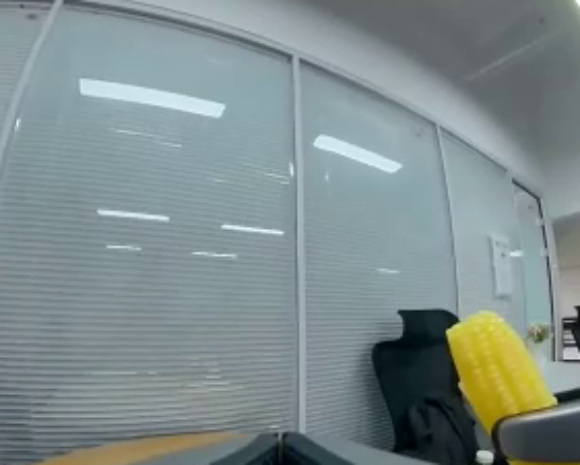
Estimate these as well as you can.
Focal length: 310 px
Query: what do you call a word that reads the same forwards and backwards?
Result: a palindrome
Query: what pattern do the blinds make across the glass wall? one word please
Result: stripes
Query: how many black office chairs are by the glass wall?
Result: there is one black office chair by the glass wall.
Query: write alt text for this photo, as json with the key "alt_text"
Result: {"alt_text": "a robot gripper holding a yellow corn cob in an office with a glass partition and a black chair"}
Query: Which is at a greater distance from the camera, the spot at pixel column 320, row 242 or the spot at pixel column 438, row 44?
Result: Farther: the spot at pixel column 438, row 44
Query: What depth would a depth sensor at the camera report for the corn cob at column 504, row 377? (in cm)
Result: Close to 16 cm.
